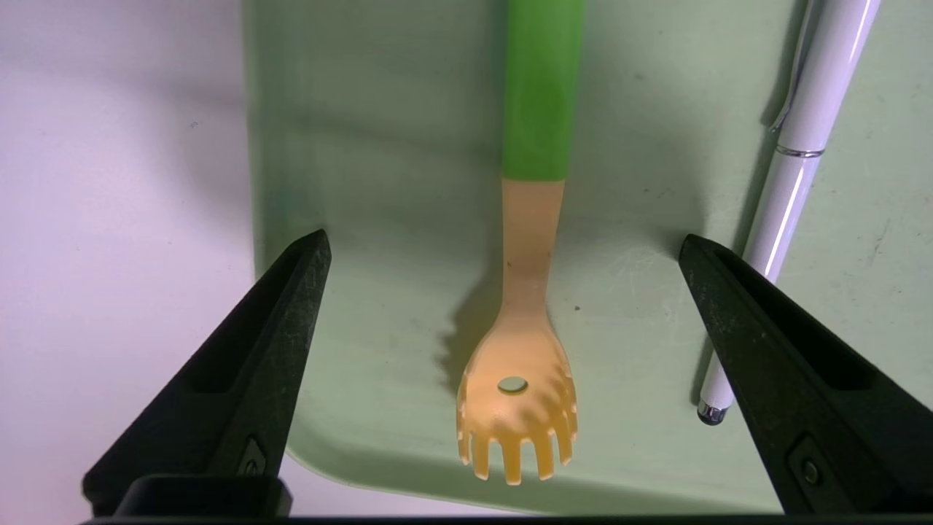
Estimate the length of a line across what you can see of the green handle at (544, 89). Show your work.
Actual span ~ 1.4 cm
Endpoints: (505, 88), (575, 91)
Span in pixels = sqrt((575 - 505)**2 + (91 - 88)**2) = 70 px
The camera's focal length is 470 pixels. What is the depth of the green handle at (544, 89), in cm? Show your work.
Distance = focal length * actual span / span in pixels = 470 * 1.4 / 70 = 9.4 cm
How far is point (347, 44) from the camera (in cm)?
10.3
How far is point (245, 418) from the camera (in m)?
0.074
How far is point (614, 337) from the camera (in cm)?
14.3
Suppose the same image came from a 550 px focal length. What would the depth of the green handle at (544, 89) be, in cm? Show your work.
Distance = focal length * actual span / span in pixels = 550 * 1.4 / 70 = 11.0 cm
